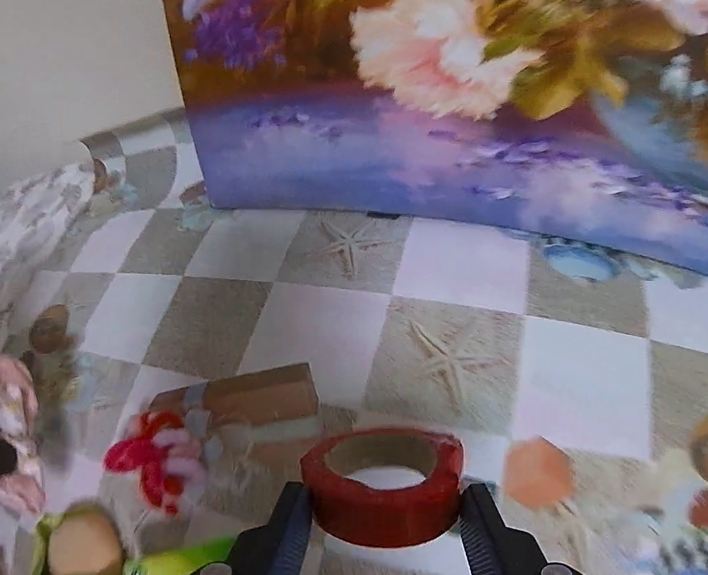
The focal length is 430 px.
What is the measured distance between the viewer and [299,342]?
0.207 metres

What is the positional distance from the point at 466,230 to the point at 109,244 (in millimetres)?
261

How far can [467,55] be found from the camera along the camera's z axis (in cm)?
17.4

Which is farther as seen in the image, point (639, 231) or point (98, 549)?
point (639, 231)

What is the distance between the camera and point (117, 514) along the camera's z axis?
0.560 feet

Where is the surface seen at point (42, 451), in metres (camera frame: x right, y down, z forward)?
(-0.201, 0.089, 0.202)

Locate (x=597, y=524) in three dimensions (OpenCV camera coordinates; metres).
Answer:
(0.098, 0.090, 0.130)

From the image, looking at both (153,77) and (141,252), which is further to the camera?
(153,77)

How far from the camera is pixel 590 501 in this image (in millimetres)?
137

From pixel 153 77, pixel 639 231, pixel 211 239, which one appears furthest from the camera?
pixel 153 77

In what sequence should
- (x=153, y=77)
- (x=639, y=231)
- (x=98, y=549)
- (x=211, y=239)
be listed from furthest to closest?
(x=153, y=77)
(x=211, y=239)
(x=639, y=231)
(x=98, y=549)

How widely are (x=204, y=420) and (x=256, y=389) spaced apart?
0.031 metres

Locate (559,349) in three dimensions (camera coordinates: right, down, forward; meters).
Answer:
(0.094, 0.026, 0.179)

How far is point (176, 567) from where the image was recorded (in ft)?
0.430

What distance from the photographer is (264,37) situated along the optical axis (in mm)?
196

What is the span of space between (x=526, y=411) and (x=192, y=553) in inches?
6.00

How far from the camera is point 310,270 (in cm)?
23.3

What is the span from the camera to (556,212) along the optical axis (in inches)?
8.10

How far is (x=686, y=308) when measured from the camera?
177 millimetres

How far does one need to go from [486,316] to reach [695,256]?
133mm

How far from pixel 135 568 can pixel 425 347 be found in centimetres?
16.5

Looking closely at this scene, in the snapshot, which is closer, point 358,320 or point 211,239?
point 358,320

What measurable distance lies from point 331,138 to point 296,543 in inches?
7.79
